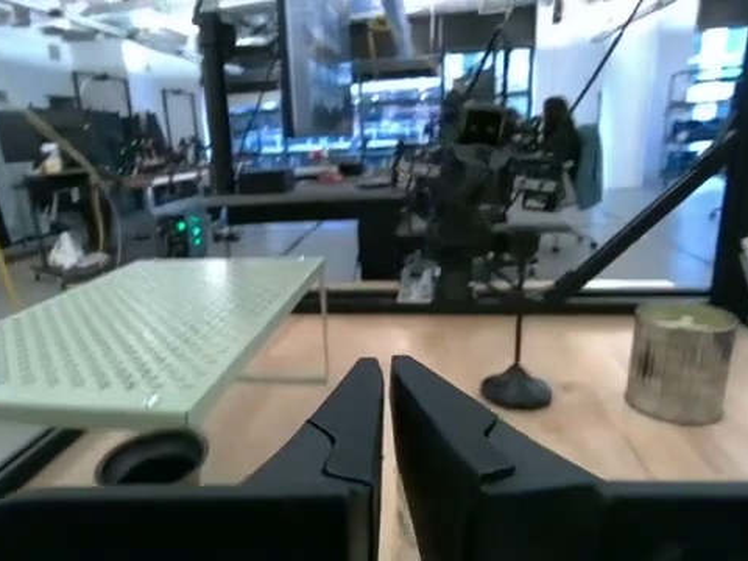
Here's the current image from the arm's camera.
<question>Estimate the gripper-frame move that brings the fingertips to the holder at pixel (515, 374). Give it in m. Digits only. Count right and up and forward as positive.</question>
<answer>0.171, -0.201, 0.348</answer>
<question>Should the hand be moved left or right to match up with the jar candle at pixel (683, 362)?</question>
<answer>right</answer>
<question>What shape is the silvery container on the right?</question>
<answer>It is a cylinder.</answer>
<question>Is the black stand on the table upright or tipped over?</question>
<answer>Upright</answer>
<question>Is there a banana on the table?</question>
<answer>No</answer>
